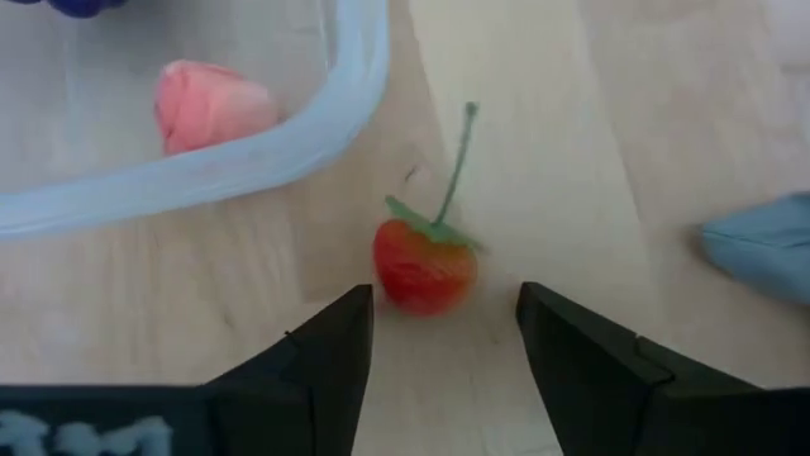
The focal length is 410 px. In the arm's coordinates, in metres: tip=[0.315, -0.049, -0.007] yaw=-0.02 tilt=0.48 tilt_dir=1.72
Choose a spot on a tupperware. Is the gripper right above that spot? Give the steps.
Tupperware: at (361, 89)
Spot straight below the gripper: (446, 299)
Gap right in the image ≈ -0.023 m
Gap up in the image ≈ 0.058 m
Image right, in the arm's axes = (cos(yaw), sin(yaw)) = (cos(-0.02), sin(-0.02)) = (1.000, -0.020)
Image up, in the arm's axes = (-sin(yaw), cos(yaw)) = (0.020, 1.000)
Move = gap right * image right + gap up * image up = -0.023 * (1.000, -0.020) + 0.058 * (0.020, 1.000) = (-0.022, 0.058) m
Goal = tip + move = (0.315, -0.049) + (-0.022, 0.058) = (0.293, 0.009) m
Distance to move = sqrt((-0.022)^2 + 0.058^2) = 0.062 m
Lined up (within 0.02 m)? 0.062 >= 0.02, so no
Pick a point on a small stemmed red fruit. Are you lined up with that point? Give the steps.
Small stemmed red fruit: at (424, 264)
Spot straight below the gripper: (446, 299)
Gap right in the image ≈ -0.005 m
Gap up in the image ≈ 0.009 m
Image right, in the arm's axes = (cos(yaw), sin(yaw)) = (cos(-0.02), sin(-0.02)) = (1.000, -0.020)
Image up, in the arm's axes = (-sin(yaw), cos(yaw)) = (0.020, 1.000)
Move = gap right * image right + gap up * image up = -0.005 * (1.000, -0.020) + 0.009 * (0.020, 1.000) = (-0.005, 0.009) m
Goal = tip + move = (0.315, -0.049) + (-0.005, 0.009) = (0.310, -0.040) m
Distance to move = sqrt((-0.005)^2 + 0.009^2) = 0.010 m
Lined up (within 0.02 m)? 0.010 < 0.02, so yes
